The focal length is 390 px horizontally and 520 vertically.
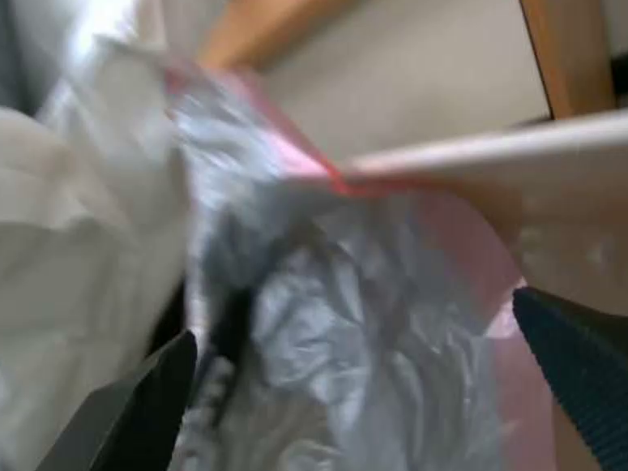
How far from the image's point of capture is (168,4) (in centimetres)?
57.8

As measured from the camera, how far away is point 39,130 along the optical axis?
0.381 meters

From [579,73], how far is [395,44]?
18.2cm

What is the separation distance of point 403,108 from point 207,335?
0.242 metres

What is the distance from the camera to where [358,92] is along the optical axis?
360mm

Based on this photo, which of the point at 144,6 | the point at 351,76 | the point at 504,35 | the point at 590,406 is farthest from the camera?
the point at 144,6

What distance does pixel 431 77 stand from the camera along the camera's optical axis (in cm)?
32.7

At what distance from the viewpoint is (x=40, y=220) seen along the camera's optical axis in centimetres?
34.9

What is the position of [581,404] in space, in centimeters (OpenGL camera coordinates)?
(6.4, -3.1, -9.0)

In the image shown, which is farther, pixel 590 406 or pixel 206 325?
pixel 206 325

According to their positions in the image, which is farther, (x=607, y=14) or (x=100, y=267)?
(x=607, y=14)

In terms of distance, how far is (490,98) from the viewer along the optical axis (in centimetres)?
32.2

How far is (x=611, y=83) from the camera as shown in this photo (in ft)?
1.849

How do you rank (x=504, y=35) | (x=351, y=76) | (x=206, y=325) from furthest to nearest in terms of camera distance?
1. (x=351, y=76)
2. (x=504, y=35)
3. (x=206, y=325)

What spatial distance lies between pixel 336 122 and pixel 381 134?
45 millimetres

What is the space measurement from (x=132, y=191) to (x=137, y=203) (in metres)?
0.012

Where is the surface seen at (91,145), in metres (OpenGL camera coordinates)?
(-0.268, 0.081, -0.484)

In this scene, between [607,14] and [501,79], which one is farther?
[607,14]

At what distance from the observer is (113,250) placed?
0.413m

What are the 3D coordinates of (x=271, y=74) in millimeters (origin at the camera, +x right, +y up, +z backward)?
(-40, 113, -378)

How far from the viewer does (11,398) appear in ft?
1.163

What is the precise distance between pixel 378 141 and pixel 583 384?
0.315m

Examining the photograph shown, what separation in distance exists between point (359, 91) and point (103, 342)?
1.077 feet
